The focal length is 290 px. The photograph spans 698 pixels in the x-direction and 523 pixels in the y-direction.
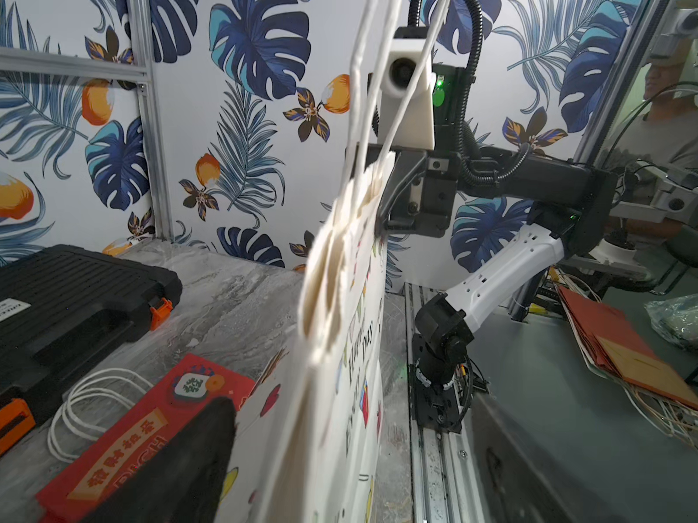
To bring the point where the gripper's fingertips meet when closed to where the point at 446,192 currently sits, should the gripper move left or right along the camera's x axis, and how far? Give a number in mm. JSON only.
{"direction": "right", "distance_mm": 84}

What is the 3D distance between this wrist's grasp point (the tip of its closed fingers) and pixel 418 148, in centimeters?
21.7

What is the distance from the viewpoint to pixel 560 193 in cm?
39.1

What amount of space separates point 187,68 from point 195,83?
0.113 ft

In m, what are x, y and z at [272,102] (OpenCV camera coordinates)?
(-0.183, -0.360, 0.693)

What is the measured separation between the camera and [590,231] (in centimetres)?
43.3

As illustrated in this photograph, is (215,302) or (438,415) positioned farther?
(215,302)

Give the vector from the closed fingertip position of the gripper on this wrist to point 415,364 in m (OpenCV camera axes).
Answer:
(0.127, 0.139, 0.480)

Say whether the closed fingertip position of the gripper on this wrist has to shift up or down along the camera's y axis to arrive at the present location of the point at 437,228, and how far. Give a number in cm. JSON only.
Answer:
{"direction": "up", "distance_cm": 7.4}

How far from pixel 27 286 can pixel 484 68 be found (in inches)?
35.99

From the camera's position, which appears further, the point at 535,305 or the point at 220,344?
the point at 535,305

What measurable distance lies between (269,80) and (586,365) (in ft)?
2.989

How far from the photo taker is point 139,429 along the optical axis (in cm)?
39.4

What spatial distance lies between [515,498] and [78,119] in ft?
2.840

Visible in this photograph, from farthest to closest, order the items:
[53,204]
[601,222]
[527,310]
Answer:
[527,310] > [53,204] > [601,222]

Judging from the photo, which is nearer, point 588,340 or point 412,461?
point 412,461

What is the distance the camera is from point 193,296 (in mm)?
651

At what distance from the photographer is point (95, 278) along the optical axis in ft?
1.752

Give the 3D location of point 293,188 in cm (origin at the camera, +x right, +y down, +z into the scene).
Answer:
(-14.7, -18.4, 77.8)

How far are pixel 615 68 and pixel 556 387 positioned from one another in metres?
0.594

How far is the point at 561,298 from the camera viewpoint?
2.506 feet

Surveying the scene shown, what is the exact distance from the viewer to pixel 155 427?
40.0cm

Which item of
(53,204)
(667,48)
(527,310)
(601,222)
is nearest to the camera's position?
(601,222)

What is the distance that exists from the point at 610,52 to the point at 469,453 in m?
0.729

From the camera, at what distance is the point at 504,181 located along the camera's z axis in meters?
0.343

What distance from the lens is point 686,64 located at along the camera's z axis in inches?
20.10

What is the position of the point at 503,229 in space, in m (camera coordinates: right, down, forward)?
(0.384, -0.078, 0.718)
